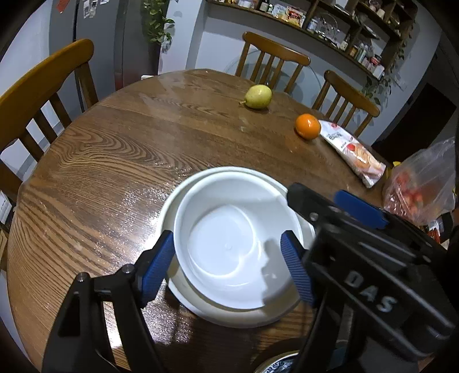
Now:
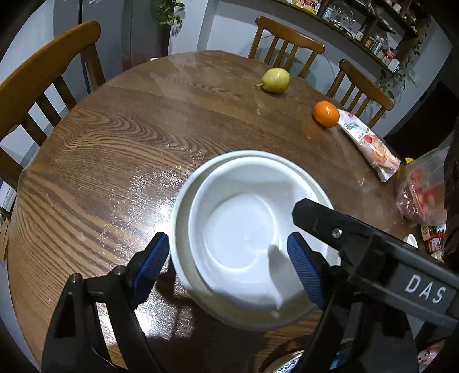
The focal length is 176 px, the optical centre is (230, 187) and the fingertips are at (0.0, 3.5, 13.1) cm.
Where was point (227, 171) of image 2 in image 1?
[207, 185]
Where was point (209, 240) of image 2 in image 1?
[193, 250]
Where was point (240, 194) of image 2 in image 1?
[220, 207]
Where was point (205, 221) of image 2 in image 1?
[188, 232]
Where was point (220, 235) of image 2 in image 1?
[203, 244]
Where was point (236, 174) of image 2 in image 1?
[216, 188]
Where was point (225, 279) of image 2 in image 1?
[212, 285]
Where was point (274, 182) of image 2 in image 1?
[252, 194]
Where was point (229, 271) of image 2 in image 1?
[214, 277]
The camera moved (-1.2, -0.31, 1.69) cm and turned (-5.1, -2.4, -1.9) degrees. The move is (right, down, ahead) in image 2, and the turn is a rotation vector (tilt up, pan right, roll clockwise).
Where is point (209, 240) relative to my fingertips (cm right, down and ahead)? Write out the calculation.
In image 1: (193, 250)
Lens distortion: too large to triangulate
Depth by eye ≈ 14.2 cm
Right of the camera = (x - centre x) * depth / focal length = (209 - 230) * 14.2 / 176 = -1.7 cm
Down from the camera = (y - centre y) * depth / focal length = (240 - 187) * 14.2 / 176 = 4.3 cm
From the fingertips = (right, down, depth) - fingertips = (-1.7, 4.3, 14.2) - (0.0, 3.5, 13.1) = (-1.7, 0.8, 1.1) cm
Would closing now pinch that exact spot? maybe
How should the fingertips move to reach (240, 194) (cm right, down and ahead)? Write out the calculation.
In image 1: (220, 207)
Lens distortion: small
With the camera's turn undone = (220, 207) rotated by (5.1, 2.4, 1.9) degrees = (227, 191)
Disparity in x = 227 - 240 = -13 px
Pixels from centre = 227 - 230 = -3 px
Depth = (focal length * move right - pixels from centre * move ahead) / disparity = (176 * (-1.2) - (-3) * 1.69) / (-13) = (-211.2 - (-5.07)) / (-13) = -206.13 / (-13) = 15.9 cm
Right of the camera = (x - centre x) * depth / focal length = (240 - 230) * 15.9 / 176 = 0.9 cm
Down from the camera = (y - centre y) * depth / focal length = (194 - 187) * 15.9 / 176 = 0.6 cm
From the fingertips = (right, down, depth) - fingertips = (0.9, 0.6, 15.9) - (0.0, 3.5, 13.1) = (0.9, -2.9, 2.8) cm
Would closing now pinch that exact spot? no
